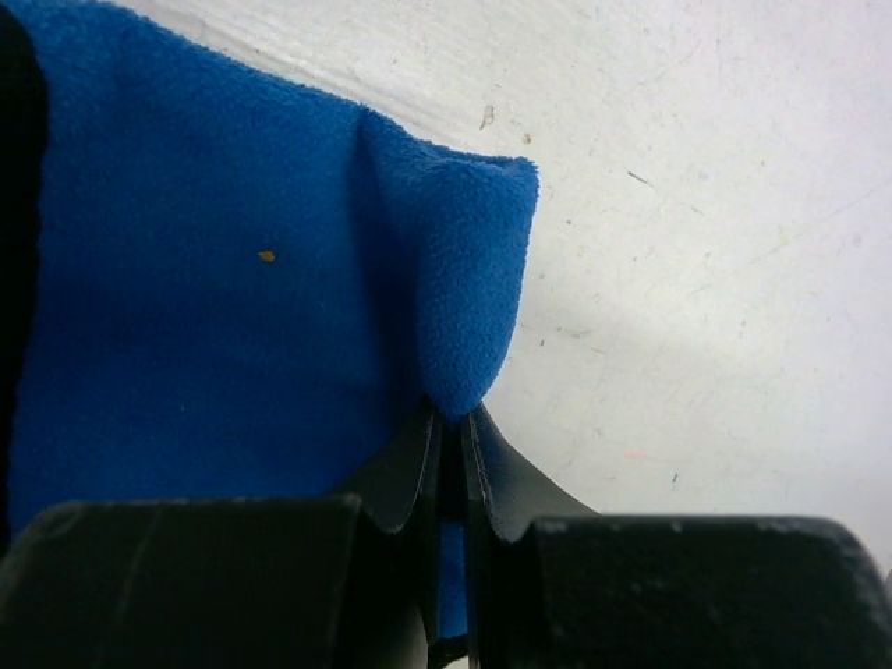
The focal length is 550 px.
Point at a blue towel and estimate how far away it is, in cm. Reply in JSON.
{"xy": [273, 268], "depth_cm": 13.1}
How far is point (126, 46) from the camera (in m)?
0.11
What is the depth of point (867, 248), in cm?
27.1
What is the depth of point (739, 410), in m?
0.26
